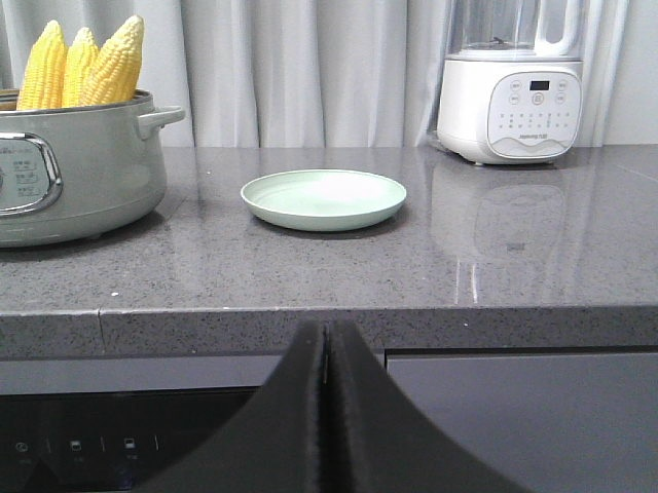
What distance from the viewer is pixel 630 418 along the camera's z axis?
466 millimetres

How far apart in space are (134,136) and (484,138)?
1.718ft

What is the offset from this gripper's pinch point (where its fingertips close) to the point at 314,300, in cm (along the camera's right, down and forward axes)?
(-1.3, 2.7, 29.5)

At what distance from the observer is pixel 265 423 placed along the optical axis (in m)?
0.075

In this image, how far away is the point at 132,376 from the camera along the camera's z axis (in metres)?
0.434

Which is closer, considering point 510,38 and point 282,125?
point 510,38

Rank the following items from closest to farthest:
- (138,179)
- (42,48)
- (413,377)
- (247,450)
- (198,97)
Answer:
(247,450) → (413,377) → (138,179) → (42,48) → (198,97)

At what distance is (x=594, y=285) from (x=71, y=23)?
3.054 ft

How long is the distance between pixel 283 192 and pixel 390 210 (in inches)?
6.67

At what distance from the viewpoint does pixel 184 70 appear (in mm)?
940

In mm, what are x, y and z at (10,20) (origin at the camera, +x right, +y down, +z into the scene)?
(-554, -367, 894)

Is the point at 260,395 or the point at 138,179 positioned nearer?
the point at 260,395

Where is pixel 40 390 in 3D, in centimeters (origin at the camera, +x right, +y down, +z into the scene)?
(-24.3, 13.5, 43.3)

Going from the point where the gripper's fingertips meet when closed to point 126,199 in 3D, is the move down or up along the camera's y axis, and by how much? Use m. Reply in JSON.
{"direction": "up", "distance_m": 0.061}

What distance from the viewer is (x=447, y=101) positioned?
885mm

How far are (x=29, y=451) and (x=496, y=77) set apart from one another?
2.425ft

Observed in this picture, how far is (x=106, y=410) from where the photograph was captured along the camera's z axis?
0.447m

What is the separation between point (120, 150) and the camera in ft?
1.664

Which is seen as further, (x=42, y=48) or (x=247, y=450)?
(x=42, y=48)

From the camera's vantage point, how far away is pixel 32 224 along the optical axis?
0.471m

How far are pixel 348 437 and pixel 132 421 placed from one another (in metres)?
0.440

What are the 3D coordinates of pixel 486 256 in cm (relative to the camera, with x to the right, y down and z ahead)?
(15.4, 2.5, 50.3)

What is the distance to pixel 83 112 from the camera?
474mm

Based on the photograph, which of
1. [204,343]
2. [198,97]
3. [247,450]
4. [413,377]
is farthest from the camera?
[198,97]

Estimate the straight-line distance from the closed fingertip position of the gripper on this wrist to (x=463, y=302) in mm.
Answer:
317

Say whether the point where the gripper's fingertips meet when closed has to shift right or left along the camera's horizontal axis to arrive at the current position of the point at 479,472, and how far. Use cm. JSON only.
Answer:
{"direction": "right", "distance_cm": 1.8}

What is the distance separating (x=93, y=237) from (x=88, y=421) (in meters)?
0.183
